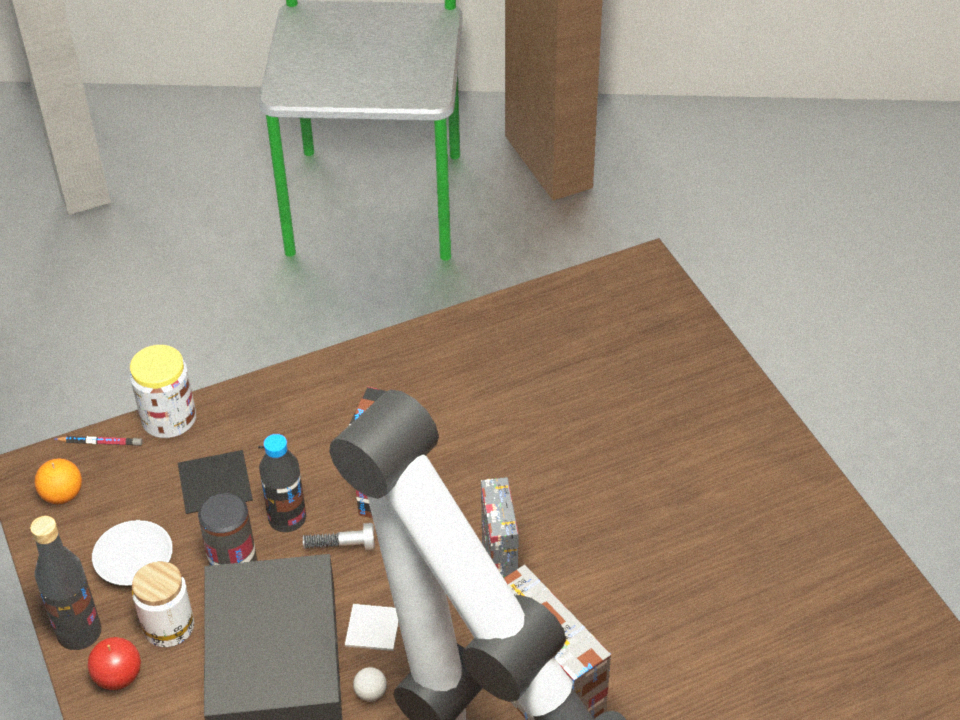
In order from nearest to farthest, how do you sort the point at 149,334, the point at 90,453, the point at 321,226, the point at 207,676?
the point at 207,676
the point at 90,453
the point at 149,334
the point at 321,226

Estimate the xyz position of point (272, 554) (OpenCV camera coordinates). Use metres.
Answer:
(-0.288, 0.270, 2.265)

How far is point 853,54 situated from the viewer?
426.9cm

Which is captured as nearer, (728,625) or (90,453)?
(728,625)

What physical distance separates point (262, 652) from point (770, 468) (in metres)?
0.78

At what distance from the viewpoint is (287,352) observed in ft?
12.34

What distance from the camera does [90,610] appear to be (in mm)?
2131

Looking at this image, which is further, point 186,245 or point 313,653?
point 186,245

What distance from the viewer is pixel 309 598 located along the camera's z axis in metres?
2.13

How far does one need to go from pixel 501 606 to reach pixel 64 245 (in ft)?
8.62

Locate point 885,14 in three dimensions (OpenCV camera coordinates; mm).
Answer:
(1036, -882, 4175)

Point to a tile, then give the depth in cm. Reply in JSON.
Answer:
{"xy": [372, 627], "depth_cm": 217.5}

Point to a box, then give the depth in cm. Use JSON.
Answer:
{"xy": [271, 641], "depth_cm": 208.7}

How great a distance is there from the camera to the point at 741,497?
232.3cm

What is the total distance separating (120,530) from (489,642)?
791mm

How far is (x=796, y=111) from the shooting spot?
4.34m

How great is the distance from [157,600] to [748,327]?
2037mm

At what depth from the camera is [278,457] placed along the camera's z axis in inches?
86.37

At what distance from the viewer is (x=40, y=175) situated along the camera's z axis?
4.20 m
